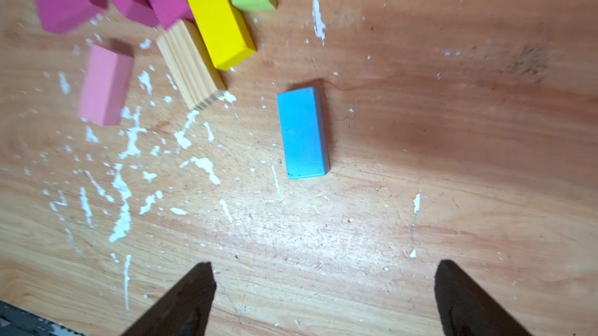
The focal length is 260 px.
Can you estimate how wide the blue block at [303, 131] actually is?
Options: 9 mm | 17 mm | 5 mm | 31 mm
31 mm
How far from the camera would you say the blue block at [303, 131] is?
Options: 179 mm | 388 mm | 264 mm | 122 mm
179 mm
